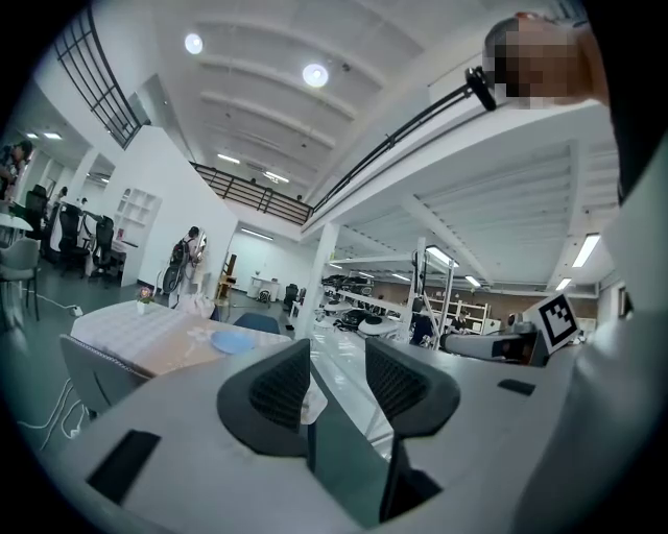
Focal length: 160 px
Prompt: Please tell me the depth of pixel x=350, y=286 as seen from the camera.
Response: It's about 2.05 m away.

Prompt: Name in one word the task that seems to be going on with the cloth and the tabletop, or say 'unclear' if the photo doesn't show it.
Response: Unclear

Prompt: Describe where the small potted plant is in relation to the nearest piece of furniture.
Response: The small potted plant is on the table.

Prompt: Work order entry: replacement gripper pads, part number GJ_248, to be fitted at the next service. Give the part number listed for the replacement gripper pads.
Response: The part number for the replacement gripper pads is GJ_248.

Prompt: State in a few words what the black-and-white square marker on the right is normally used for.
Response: Visual tracking or localization

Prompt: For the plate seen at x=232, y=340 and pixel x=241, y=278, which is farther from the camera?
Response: Pixel x=241, y=278, it's more distant.

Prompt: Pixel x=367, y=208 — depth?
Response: I'd say 2.17 m.

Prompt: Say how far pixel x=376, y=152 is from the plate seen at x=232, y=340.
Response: Looks like 3.28 m.

